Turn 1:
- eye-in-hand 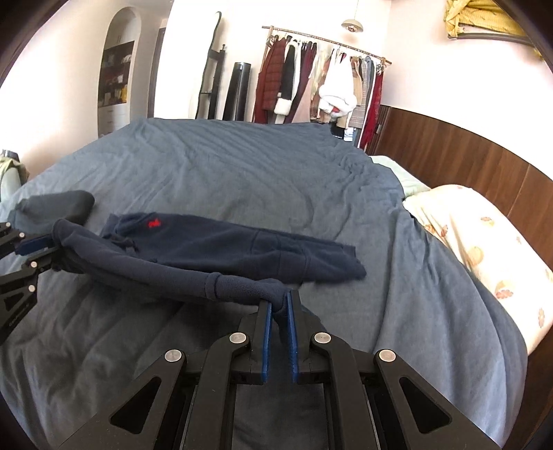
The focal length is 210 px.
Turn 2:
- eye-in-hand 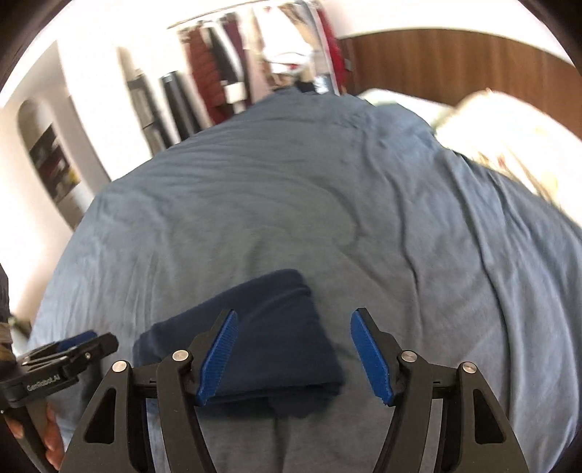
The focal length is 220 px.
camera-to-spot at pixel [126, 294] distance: 13.6 in
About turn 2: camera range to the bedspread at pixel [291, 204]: 16.5 in
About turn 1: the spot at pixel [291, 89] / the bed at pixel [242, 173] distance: 40.0 in
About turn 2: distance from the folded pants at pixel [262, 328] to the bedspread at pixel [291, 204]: 10.1 in
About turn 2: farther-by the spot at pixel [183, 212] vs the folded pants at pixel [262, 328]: 10.4 in
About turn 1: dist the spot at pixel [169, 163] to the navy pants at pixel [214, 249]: 18.8 in
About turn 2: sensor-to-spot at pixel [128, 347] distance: 10.4 in
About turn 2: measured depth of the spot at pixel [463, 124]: 14.6 in
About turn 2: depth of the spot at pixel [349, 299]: 10.3 in
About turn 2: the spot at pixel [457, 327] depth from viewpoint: 7.6 in
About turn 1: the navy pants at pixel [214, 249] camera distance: 12.7 in
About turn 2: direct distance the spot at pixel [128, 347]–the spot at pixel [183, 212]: 13.5 in
